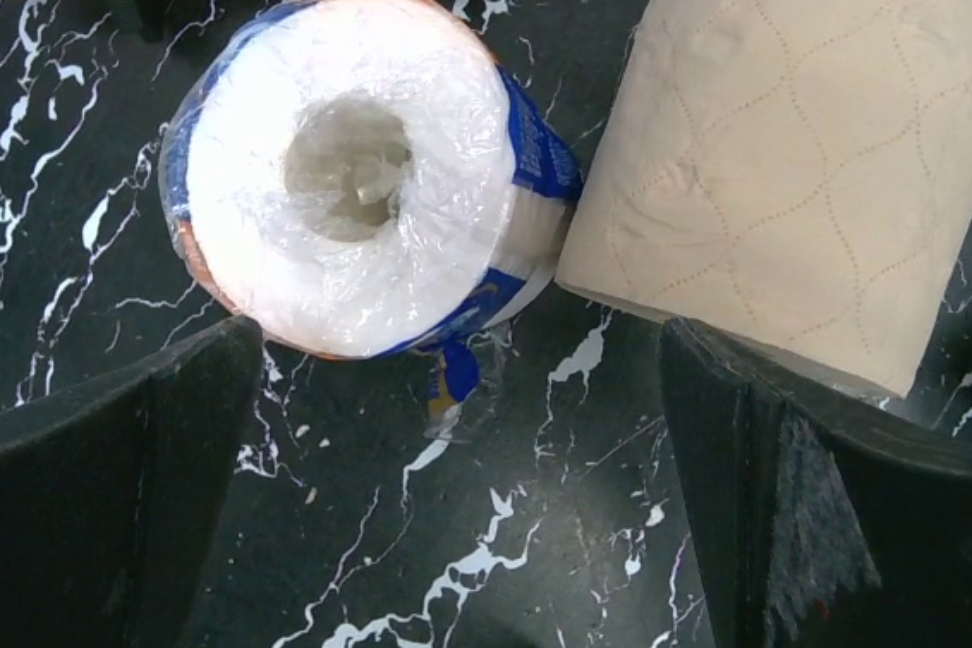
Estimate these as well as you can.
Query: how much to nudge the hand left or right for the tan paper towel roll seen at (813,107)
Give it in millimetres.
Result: Right: 88 mm.
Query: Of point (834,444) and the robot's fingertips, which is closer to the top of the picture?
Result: The robot's fingertips.
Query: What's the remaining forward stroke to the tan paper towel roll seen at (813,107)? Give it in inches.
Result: 2.0 in.
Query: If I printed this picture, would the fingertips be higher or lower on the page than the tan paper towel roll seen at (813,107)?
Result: Lower.
